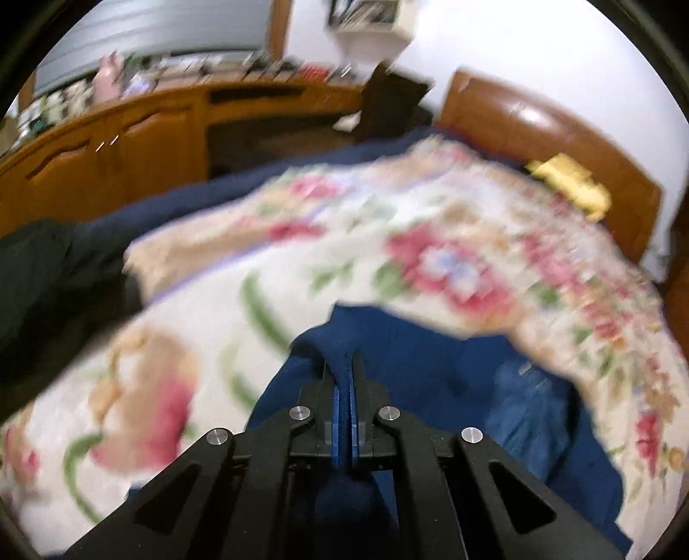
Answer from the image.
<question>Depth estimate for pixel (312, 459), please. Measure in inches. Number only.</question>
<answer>2.4</answer>
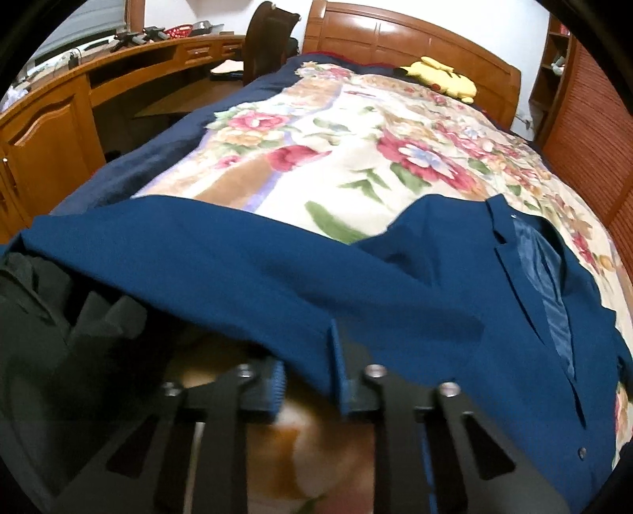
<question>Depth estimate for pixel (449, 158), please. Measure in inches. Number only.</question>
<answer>14.8</answer>
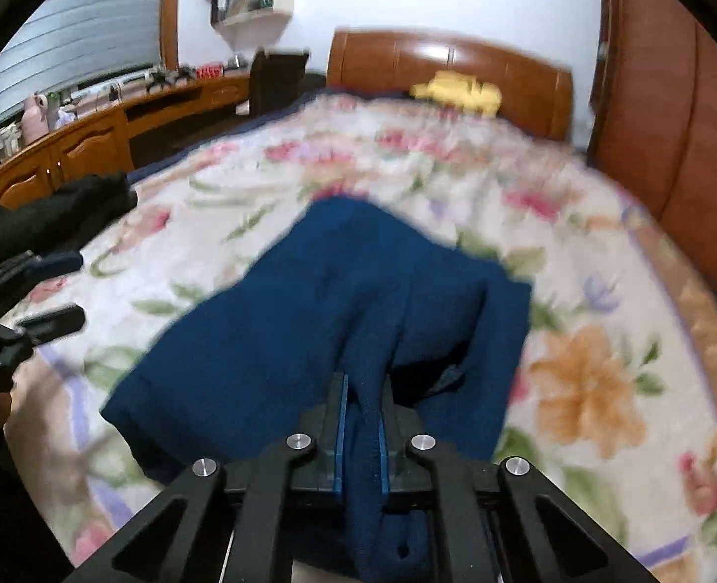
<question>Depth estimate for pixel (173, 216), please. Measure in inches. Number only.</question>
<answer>15.1</answer>
